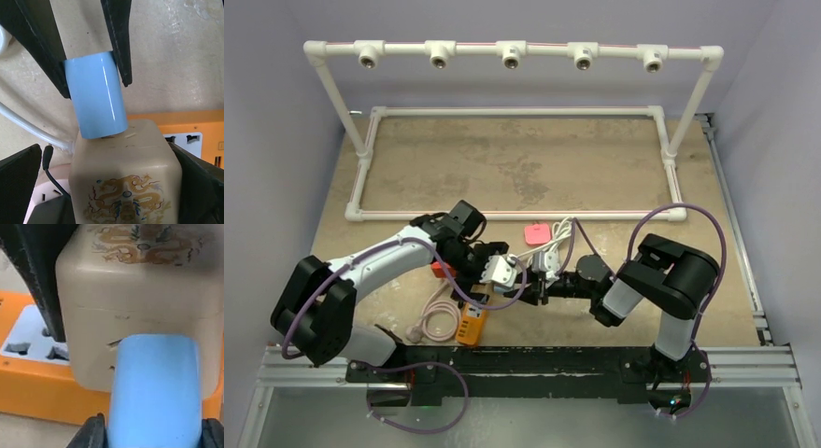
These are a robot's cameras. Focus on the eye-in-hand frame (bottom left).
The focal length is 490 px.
Who's farther from the camera here, the surface at 129,397 or the surface at 36,251?
=> The surface at 36,251.
Between the surface at 164,409 and the surface at 166,325, how much farther out is the latter (cm)? Roughly is fine.
=> 2 centimetres.
Please identify which of the surface at 108,245 and the light blue plug located at 156,410 is nearest the camera.
=> The light blue plug located at 156,410.
